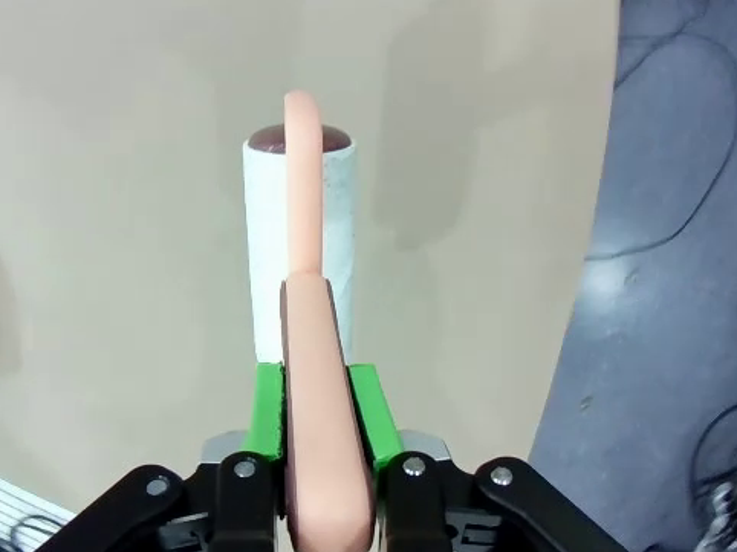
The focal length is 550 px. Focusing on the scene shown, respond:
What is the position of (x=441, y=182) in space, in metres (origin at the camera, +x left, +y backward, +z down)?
(-0.046, -0.341, -0.058)

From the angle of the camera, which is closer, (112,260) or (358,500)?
(358,500)

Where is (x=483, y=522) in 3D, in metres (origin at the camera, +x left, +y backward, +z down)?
(-0.024, -0.104, 0.050)

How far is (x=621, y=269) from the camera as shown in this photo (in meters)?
1.182

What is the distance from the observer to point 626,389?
4.145 ft

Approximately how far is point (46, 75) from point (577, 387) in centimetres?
127.0

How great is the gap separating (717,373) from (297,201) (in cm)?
140.8

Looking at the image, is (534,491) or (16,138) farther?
(16,138)

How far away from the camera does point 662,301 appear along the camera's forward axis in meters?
1.187

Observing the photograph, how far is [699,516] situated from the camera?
1.338m

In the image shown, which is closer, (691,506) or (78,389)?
(78,389)

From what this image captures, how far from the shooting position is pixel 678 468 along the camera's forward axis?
4.285ft

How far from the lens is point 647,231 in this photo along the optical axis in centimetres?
114.6

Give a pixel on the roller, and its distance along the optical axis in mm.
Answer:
(301, 245), 190 mm

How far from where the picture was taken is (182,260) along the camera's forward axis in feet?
1.259

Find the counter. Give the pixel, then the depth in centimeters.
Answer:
[87, 69], 35.1 centimeters

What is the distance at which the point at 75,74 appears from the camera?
0.353m

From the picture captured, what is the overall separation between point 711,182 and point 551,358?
101.2cm

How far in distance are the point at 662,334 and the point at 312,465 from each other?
51.83 inches
